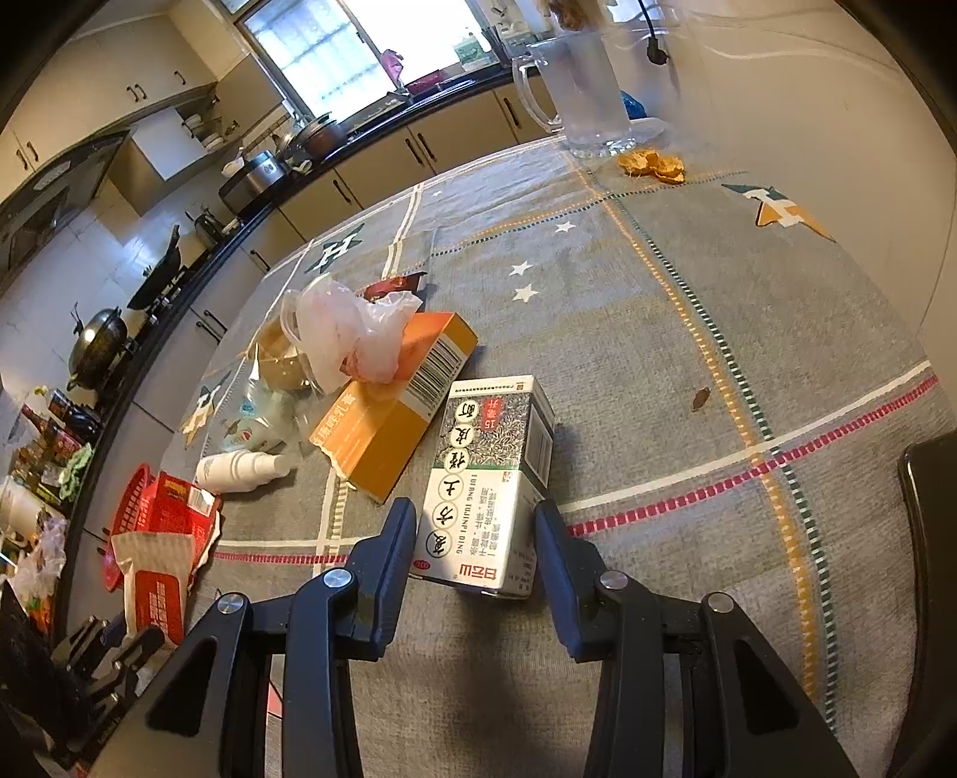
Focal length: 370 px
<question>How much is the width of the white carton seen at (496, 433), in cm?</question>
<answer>Best guess: 4.0 cm.</answer>
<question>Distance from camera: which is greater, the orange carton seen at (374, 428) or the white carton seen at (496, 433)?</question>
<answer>The orange carton is further away.</answer>
